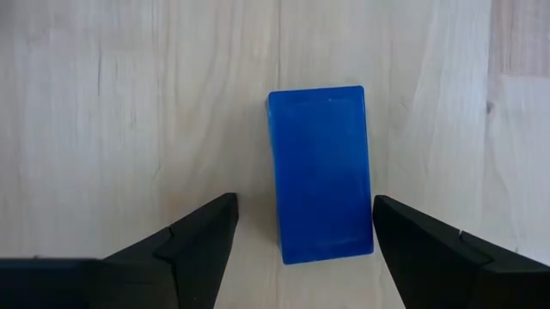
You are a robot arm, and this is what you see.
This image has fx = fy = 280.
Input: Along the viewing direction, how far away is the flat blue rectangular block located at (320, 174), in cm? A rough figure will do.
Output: 10 centimeters.
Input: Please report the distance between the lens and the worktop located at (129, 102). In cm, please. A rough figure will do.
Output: 10 centimeters.
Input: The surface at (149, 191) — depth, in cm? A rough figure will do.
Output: 10 centimeters.
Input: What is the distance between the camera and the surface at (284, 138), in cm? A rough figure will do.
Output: 9 centimeters.
